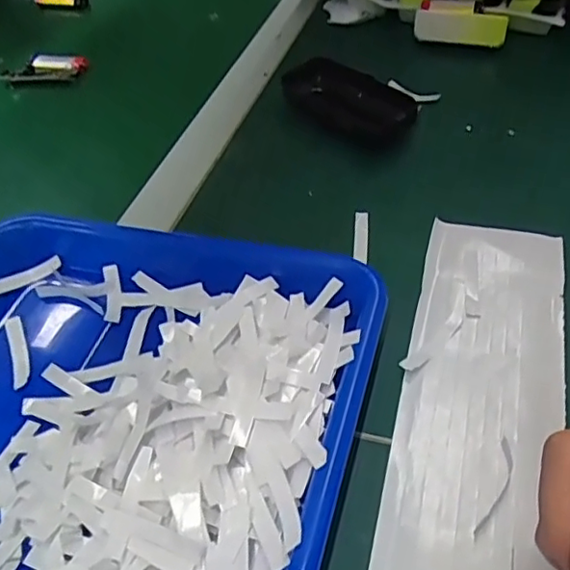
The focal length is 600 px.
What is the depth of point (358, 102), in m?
0.442
